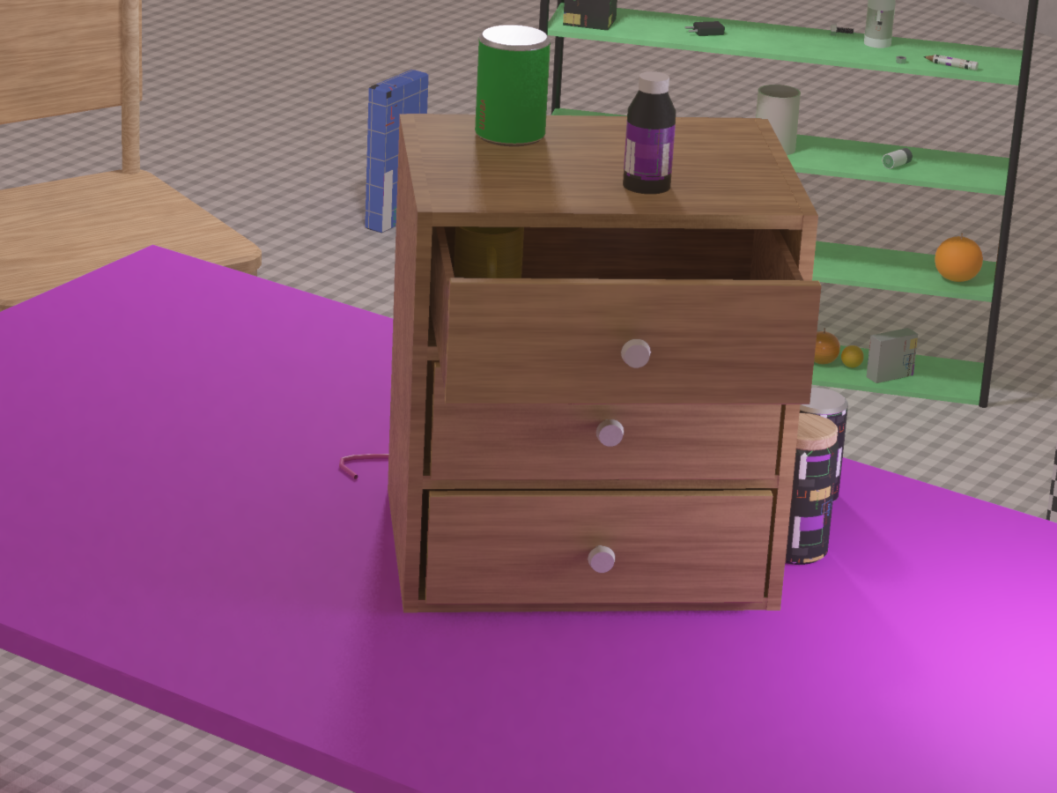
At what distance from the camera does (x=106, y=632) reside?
2.975m

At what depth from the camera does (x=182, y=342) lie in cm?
364.6

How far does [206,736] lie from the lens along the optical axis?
396.4 centimetres

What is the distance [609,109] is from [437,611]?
348.2 cm

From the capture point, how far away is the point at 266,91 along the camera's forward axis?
6413 millimetres

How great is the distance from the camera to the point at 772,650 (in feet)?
9.868

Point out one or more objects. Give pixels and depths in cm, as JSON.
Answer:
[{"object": "can", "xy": [512, 85], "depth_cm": 301.1}]

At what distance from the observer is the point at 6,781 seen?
12.591 feet

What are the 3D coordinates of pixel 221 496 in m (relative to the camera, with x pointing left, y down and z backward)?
(0.342, 0.111, -3.265)

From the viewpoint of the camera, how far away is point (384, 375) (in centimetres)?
358.4

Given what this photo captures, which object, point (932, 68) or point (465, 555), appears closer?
point (465, 555)

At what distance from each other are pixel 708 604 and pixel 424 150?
0.561 m

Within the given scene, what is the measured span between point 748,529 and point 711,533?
3.9cm

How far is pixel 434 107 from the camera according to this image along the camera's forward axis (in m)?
6.366

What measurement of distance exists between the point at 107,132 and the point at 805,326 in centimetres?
354.7

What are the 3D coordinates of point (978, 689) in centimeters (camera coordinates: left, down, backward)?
(-45.4, 29.5, -295.6)

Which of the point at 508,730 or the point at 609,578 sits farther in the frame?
the point at 609,578

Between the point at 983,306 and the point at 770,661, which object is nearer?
the point at 770,661
